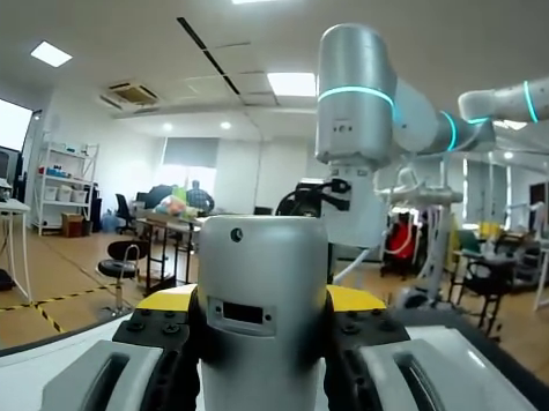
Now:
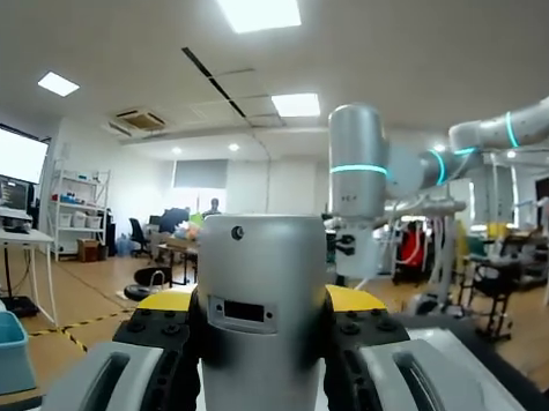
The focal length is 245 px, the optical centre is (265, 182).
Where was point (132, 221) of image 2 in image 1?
[118, 196]
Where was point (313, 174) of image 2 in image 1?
[305, 158]
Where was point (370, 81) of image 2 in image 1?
hidden
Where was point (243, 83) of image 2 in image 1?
[238, 58]
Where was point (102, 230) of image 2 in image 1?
[87, 205]
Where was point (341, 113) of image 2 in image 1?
[334, 32]
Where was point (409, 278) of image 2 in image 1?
[396, 272]
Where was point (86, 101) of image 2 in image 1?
[78, 72]
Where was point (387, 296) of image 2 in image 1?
[374, 286]
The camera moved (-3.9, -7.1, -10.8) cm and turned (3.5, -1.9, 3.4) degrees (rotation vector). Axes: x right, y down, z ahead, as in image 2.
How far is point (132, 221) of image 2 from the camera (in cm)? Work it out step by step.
Same point in image 1: (118, 196)
Lens distortion: too large to triangulate
Depth by eye ≈ 470.0 cm
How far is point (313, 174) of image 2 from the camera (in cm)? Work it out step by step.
Same point in image 1: (305, 158)
Lens distortion: small
Without the rotation = (305, 158) rotated by (-3.5, 1.9, -3.4) degrees = (312, 170)
Shift in y = 170 - 174 = -4 px, too small to triangulate
Depth by eye ≈ 496.6 cm
